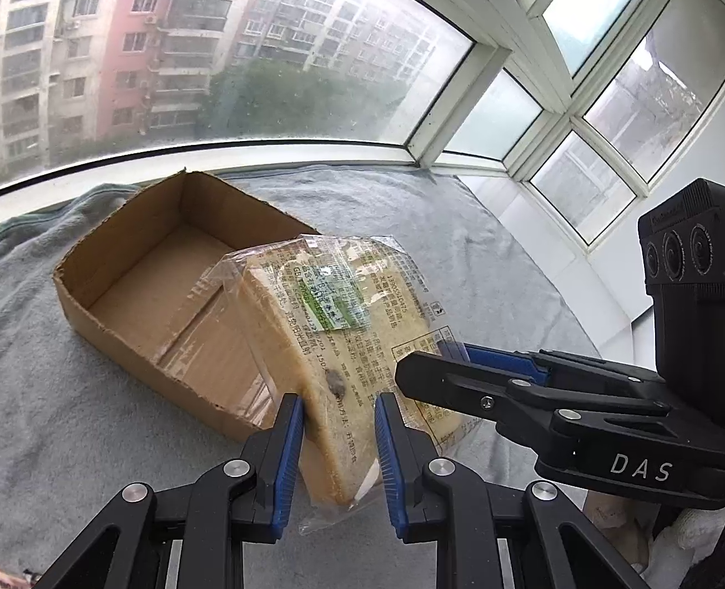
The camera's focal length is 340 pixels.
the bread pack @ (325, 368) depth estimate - 5.1 in
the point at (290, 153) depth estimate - 17.6 in
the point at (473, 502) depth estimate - 2.4 in
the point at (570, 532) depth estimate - 2.0 in
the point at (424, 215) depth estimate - 21.5 in
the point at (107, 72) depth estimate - 7.9 in
